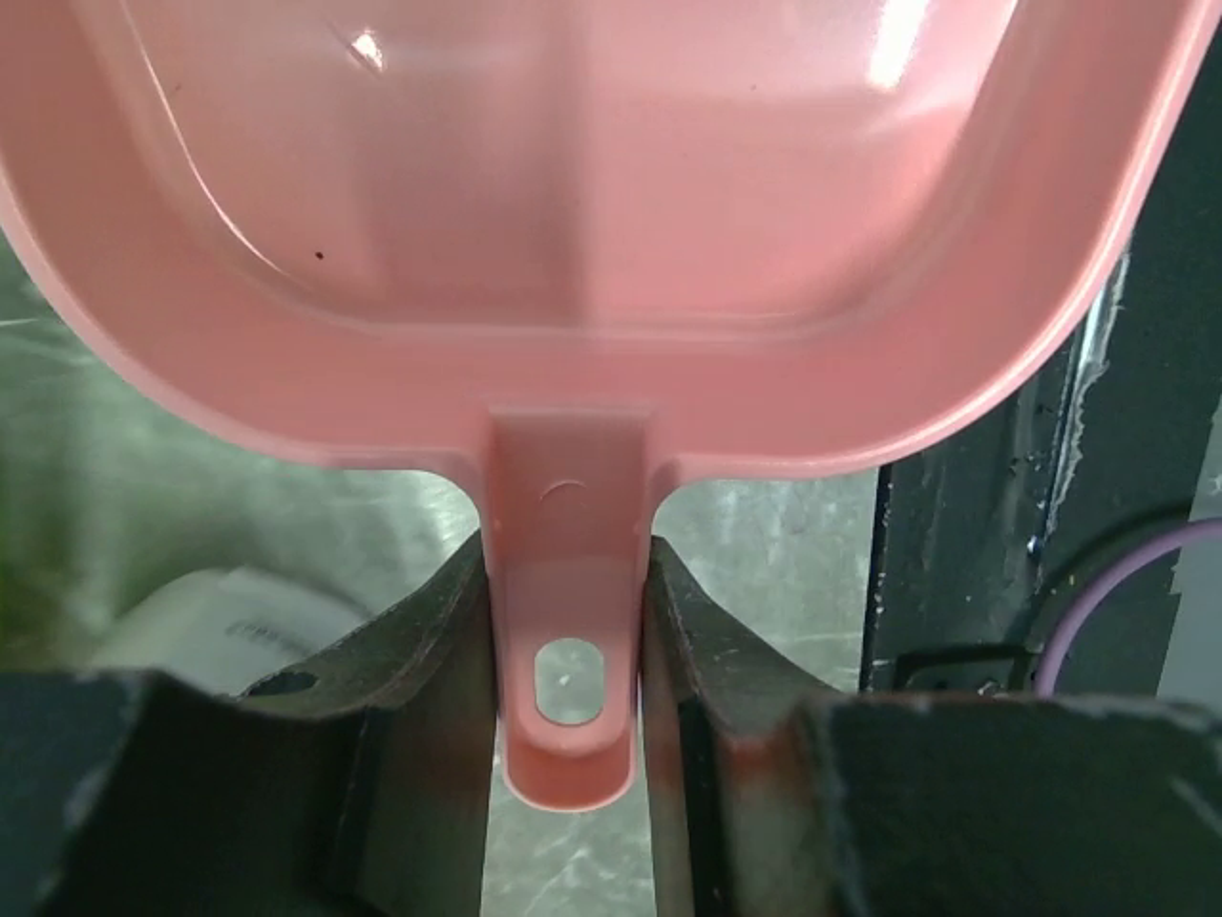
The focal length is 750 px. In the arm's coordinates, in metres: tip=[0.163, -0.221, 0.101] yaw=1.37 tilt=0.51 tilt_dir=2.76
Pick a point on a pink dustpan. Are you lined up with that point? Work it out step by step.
Pink dustpan: pixel (575, 258)
Where the gripper would land: (578, 552)
Gap right in the picture: about 0.000 m
Gap up in the picture: about 0.057 m
Picture right, in the arm's axes = (cos(yaw), sin(yaw)) = (cos(1.37), sin(1.37)) = (0.199, 0.980)
Picture up, in the arm's axes = (-sin(yaw), cos(yaw)) = (-0.980, 0.199)
Move = gap right * picture right + gap up * picture up = 0.000 * (0.199, 0.980) + 0.057 * (-0.980, 0.199) = (-0.056, 0.011) m
New position = tip + move = (0.163, -0.221) + (-0.056, 0.011) = (0.107, -0.210) m
Distance to move = sqrt((-0.056)^2 + 0.011^2) = 0.057 m
Lined up (within 0.02 m)? 0.057 >= 0.02, so no
